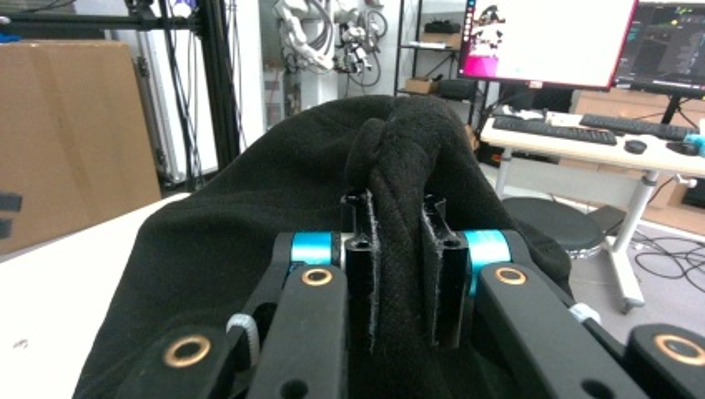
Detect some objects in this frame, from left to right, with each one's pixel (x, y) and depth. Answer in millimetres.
1. white desk: [55, 298], 530 mm
2. brown cardboard box: [75, 145], 1692 mm
3. black metal shelf: [208, 24], 1266 mm
4. brown cardboard box: [416, 83], 3149 mm
5. brown cardboard box: [453, 40], 2973 mm
6. black keyboard: [534, 127], 1436 mm
7. computer monitor: [534, 44], 1494 mm
8. black round stool: [576, 231], 1036 mm
9. black keyboard: [619, 125], 1473 mm
10. white desk: [622, 192], 1617 mm
11. black computer mouse: [637, 147], 1257 mm
12. computer monitor: [664, 52], 1413 mm
13. black computer mouse: [680, 147], 1289 mm

